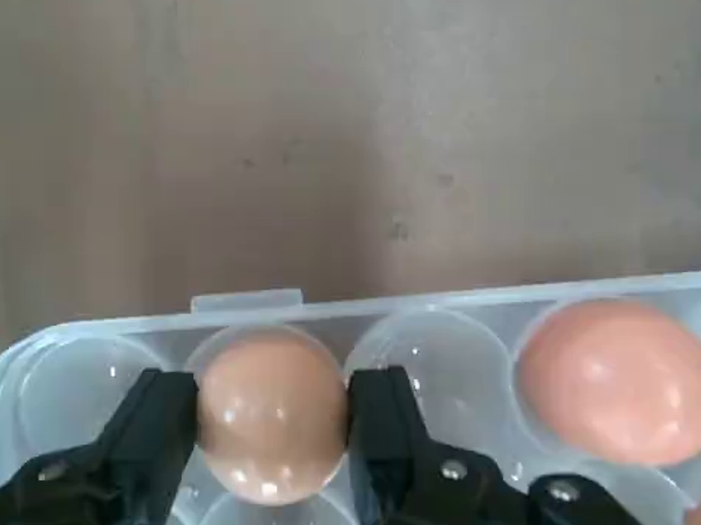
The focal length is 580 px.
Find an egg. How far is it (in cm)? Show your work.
Location: (615, 377)
Endpoints: (590, 453), (660, 313)
Apparent size = sqrt((660 - 590)^2 + (453 - 313)^2) = 157 px
Real size: about 4.0 cm
Depth = focal length * real size / apparent size = 580 * 4.0 / 157 = 14.8 cm
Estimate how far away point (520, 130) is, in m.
0.181
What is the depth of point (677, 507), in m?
0.167
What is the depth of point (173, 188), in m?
0.188
